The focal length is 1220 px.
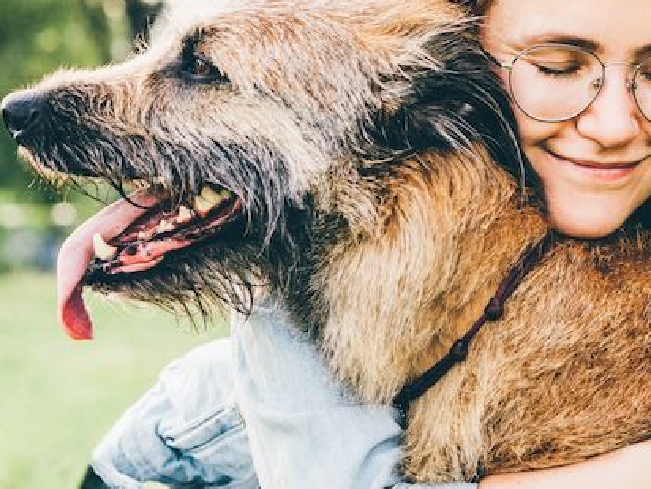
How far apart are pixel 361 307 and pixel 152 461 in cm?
72

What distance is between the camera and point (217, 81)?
2589mm

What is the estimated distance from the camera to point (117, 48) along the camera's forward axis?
26.3 m

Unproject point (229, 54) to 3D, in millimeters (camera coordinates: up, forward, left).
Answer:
(393, 2522, 198)

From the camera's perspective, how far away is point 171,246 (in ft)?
8.35

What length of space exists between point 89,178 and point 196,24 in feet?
1.31

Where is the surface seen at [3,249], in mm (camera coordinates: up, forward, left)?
(-167, 46739, 12195)

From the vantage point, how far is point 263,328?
7.63ft

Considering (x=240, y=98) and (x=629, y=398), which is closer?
(x=629, y=398)

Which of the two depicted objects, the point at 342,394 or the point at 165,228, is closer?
the point at 342,394

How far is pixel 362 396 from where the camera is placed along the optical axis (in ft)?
7.28

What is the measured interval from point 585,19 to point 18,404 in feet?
18.6

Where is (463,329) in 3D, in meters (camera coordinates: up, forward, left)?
(-0.16, 2.23, -0.25)

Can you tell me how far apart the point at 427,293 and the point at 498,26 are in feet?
1.84

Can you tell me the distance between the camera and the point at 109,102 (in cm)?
266

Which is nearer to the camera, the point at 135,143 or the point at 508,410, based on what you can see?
the point at 508,410

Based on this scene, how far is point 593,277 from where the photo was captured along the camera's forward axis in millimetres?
2181

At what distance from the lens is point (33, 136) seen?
2.64 meters

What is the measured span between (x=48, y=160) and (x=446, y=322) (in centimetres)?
96

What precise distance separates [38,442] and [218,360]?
344cm

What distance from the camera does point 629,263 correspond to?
2.22 metres
